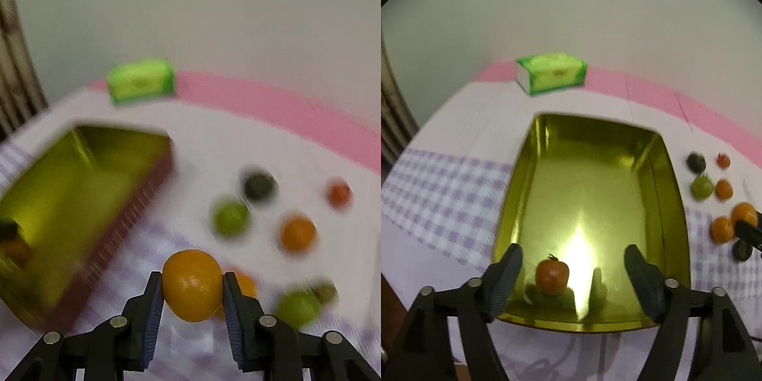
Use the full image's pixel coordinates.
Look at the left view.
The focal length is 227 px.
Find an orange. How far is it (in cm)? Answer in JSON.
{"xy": [192, 283], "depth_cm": 11.0}
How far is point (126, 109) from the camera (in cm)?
38.4
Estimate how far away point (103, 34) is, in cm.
47.9
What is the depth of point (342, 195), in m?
0.22
